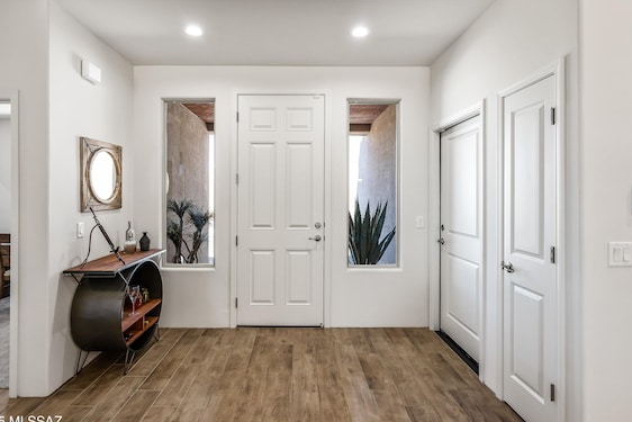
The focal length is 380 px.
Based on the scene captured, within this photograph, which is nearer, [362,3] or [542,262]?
[542,262]

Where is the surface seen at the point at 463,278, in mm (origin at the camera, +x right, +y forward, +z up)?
(1247, 3227, -567)

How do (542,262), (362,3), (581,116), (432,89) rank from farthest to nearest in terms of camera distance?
(432,89) → (362,3) → (542,262) → (581,116)

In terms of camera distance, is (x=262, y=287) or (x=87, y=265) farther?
(x=262, y=287)

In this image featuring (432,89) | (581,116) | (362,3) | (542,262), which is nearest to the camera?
(581,116)

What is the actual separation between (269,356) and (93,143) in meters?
2.20

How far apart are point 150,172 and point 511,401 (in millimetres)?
3537

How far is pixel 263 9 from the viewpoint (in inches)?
104

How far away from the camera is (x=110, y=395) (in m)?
2.59

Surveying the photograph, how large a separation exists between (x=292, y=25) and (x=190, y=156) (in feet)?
5.81

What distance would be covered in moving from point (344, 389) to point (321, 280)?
1.32 m

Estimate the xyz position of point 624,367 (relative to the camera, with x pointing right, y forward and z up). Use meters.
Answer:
(1.42, 1.75, -0.72)

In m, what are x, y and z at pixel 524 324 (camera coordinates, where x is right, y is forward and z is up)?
(1.23, 2.25, -0.67)

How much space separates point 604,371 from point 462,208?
1653 mm

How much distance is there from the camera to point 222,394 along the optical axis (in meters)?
2.58

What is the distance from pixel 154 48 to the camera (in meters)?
3.33

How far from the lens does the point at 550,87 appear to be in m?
1.97

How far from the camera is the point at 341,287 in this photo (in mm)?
3827

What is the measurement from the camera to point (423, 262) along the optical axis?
3838 millimetres

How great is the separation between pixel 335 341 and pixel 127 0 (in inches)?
121

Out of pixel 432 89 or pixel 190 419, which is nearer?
pixel 190 419

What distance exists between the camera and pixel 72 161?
9.22ft

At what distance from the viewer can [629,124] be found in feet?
5.66
